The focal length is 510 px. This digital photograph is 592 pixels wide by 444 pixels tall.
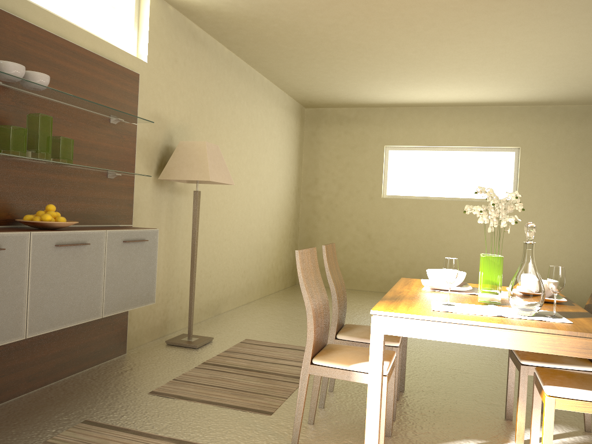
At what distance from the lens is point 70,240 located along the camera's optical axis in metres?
2.99

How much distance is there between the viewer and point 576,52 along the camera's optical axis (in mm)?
5240

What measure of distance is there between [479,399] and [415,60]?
3782mm

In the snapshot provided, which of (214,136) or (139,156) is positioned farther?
(214,136)

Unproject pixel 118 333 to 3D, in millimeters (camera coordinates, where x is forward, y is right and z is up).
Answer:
(4032, -1394, -875)

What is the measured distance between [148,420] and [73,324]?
2.38 ft

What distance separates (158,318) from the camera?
464 centimetres

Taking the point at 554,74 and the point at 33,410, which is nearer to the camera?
the point at 33,410

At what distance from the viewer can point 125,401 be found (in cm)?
314

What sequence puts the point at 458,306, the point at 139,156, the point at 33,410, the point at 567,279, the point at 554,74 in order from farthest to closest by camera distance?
1. the point at 567,279
2. the point at 554,74
3. the point at 139,156
4. the point at 33,410
5. the point at 458,306

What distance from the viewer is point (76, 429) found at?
2.71 m

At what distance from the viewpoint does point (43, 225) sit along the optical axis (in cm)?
290

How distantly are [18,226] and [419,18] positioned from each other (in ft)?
11.9

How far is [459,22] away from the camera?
15.1ft

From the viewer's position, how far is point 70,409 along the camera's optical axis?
2977mm

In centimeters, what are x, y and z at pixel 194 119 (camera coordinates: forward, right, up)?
(508, -100, 101)

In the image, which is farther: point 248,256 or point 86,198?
point 248,256

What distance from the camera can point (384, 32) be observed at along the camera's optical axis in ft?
16.2

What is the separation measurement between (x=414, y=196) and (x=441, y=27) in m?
3.80

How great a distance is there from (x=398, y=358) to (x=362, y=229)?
5.40m

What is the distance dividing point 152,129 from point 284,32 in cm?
170

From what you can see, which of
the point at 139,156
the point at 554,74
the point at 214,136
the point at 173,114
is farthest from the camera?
the point at 554,74

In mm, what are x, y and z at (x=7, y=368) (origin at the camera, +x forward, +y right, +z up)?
(3032, -1704, -867)
